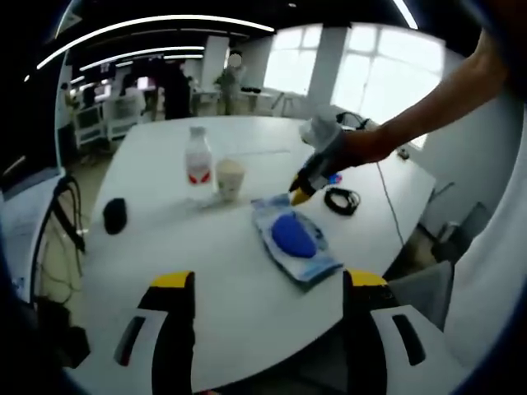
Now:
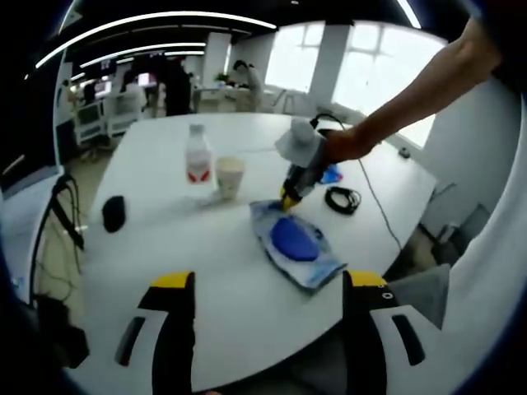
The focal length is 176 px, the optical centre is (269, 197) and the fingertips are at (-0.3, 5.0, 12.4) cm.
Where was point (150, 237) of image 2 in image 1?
[151, 238]
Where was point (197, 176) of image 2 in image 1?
[197, 178]
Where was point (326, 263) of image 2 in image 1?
[322, 260]
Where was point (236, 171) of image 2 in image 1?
[238, 172]
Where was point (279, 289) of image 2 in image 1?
[278, 285]
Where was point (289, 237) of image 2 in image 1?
[289, 235]
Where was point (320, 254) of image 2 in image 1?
[318, 252]
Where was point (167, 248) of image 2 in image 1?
[168, 249]
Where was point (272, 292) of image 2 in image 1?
[271, 290]
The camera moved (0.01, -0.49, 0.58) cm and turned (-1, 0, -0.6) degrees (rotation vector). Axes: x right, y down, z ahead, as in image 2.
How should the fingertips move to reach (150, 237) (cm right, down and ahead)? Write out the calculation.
Match in image 1: (151, 238)
Lens distortion: too large to triangulate
Depth ≈ 26.9 cm
Right of the camera ≈ -22.5 cm
Down from the camera ≈ 7.6 cm
From the fingertips = (right, down, depth) - fingertips = (-22.5, 7.6, 26.9) - (-0.3, 5.0, 12.4) = (-22.2, 2.6, 14.5) cm
Would the fingertips close on that exact spot? no
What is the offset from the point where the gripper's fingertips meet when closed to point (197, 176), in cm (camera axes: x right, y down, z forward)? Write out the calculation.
Match in image 1: (197, 178)
Lens distortion: small
Corrected for the turn = (197, 178) rotated by (1, 0, 0.6) degrees = (197, 174)
Disparity in y = 174 - 176 = -2 px, too small to triangulate
Depth ≈ 31.3 cm
Right of the camera ≈ -13.8 cm
Down from the camera ≈ -3.9 cm
From the fingertips = (right, down, depth) - fingertips = (-13.8, -3.9, 31.3) - (-0.3, 5.0, 12.4) = (-13.5, -8.9, 18.9) cm
Would the fingertips close on that exact spot? no
